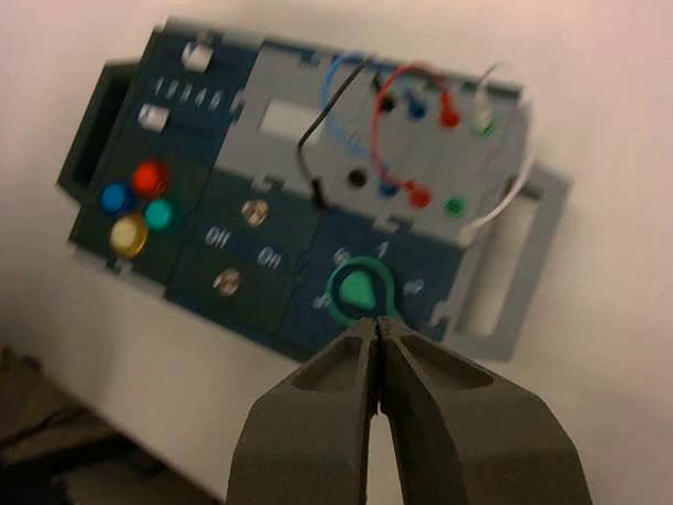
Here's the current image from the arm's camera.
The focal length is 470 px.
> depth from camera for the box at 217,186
0.355 meters
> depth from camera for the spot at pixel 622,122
0.355 meters
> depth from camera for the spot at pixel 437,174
0.304 meters
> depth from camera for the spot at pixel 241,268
0.337 meters
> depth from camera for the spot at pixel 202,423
0.426 meters
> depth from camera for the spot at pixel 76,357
0.482 meters
